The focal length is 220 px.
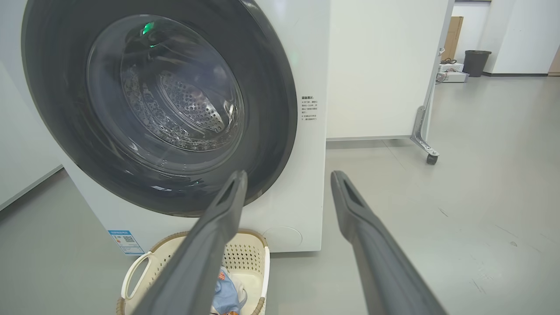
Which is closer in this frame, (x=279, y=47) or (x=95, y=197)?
(x=279, y=47)

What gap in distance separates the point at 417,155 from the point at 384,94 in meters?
0.348

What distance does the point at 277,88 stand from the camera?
0.324 meters

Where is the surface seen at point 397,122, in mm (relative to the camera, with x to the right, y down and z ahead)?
(572, -246, 1037)

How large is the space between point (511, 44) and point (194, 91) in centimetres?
337.9

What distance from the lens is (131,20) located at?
31.6 cm

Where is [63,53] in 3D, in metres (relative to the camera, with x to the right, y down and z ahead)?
(-0.343, -0.190, 0.321)

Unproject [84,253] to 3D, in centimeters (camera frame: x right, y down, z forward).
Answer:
(-63.2, 26.1, 66.9)

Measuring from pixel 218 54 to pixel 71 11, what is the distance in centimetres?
21.2

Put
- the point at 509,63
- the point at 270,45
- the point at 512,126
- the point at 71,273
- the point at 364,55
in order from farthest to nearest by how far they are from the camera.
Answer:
the point at 509,63 → the point at 512,126 → the point at 364,55 → the point at 71,273 → the point at 270,45

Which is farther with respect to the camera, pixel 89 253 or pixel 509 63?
pixel 509 63

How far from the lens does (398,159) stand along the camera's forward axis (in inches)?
40.75

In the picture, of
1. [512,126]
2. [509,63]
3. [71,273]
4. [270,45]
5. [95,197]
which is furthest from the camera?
[509,63]

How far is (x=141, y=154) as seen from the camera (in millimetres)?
447

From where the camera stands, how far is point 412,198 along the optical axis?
0.796 meters

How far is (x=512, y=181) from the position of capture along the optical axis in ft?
2.726

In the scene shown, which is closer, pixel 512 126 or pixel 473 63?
pixel 512 126

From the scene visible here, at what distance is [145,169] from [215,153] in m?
0.147

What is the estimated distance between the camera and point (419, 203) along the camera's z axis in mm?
773

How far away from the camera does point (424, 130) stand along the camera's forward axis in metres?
1.087

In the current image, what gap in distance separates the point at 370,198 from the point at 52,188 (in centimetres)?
144.5

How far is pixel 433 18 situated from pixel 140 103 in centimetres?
105.5

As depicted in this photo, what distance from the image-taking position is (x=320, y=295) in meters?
0.522
